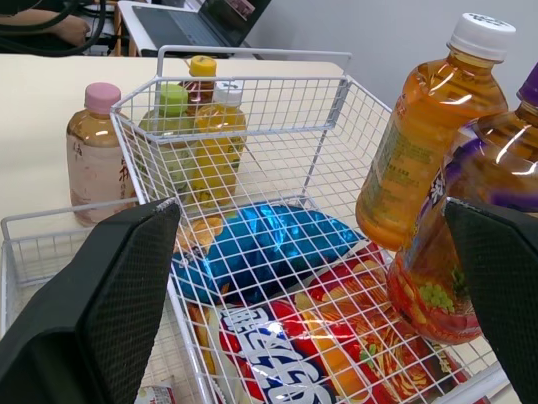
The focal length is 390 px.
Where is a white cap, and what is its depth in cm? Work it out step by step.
Position in the image: (481, 36)
Endpoints: (456, 25), (507, 46)
Size in the image = √((507 − 456)² + (46 − 25)²) = 55 px
Physical size ≈ 2.9 cm
Depth = focal length × physical size ÷ size in the image = 390 × 2.9 ÷ 55 = 20.6 cm
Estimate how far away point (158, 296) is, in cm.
8.7
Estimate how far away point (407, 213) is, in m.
0.249
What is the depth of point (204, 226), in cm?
31.4
